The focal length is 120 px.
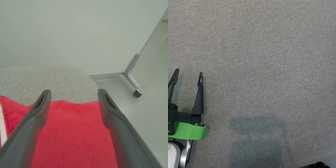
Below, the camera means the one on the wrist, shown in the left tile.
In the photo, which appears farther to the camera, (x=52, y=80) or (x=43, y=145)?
(x=52, y=80)

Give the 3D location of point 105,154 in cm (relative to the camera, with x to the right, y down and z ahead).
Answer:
(2.9, 9.2, 15.9)

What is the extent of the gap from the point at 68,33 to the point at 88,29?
0.102 meters

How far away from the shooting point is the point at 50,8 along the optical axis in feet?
1.434

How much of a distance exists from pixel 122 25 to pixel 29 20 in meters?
0.460

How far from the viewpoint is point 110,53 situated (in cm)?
74.9

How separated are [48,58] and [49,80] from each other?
0.352m

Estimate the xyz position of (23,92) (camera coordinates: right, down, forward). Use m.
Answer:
(-0.116, 0.017, 0.220)

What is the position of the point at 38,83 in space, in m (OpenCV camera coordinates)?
(-0.098, -0.001, 0.253)

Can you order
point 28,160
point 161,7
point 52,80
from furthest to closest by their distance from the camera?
point 161,7, point 52,80, point 28,160

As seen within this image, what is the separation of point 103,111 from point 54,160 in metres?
0.093

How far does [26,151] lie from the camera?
0.060 metres

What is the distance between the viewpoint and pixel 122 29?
656mm

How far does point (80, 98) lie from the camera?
258 mm

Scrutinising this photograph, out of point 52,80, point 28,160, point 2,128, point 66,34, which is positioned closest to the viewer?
point 28,160

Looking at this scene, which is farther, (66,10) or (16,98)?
(66,10)

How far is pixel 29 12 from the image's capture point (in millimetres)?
411

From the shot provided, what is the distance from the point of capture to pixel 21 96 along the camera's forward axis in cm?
21.1

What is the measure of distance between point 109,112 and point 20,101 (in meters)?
0.175

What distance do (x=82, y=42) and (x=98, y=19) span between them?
0.406 feet

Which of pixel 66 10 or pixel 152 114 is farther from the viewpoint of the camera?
pixel 152 114

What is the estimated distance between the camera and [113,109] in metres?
0.087

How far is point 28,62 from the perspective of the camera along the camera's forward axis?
21.69 inches
